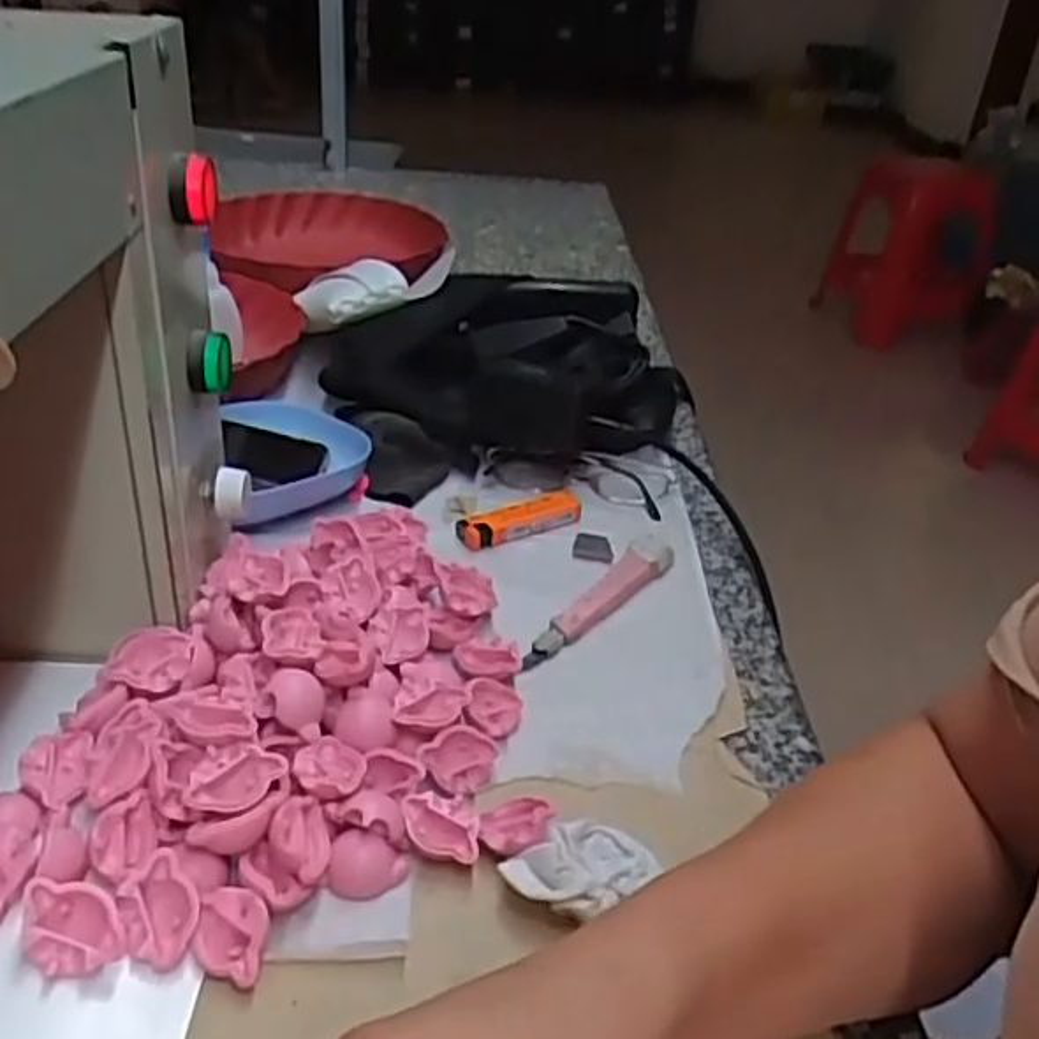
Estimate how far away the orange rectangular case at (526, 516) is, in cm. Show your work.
Edge pixels: (457, 537), (579, 502)
Actual size: about 7.9 cm
Size in the image = sqrt((579 - 457)^2 + (537 - 502)^2) = 127 px
Focal length: about 1010 px
Depth = focal length * actual size / size in the image = 1010 * 7.9 / 127 = 62.8 cm
